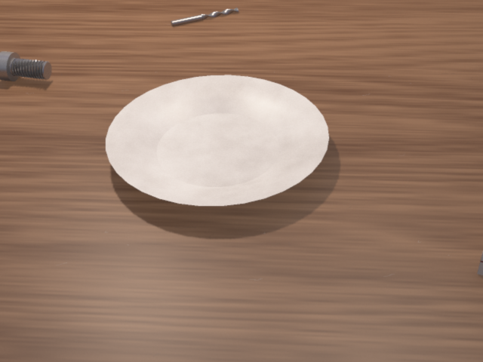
Of the two, the bolt at (23, 67) and the spot at pixel (402, 199), the one nearest the camera is the spot at pixel (402, 199).
The actual distance between the bolt at (23, 67) and the plate at (216, 140) is close to 0.190 m.
Depth-wise, of the spot at pixel (432, 303) and the plate at (216, 140), the nearer is the spot at pixel (432, 303).
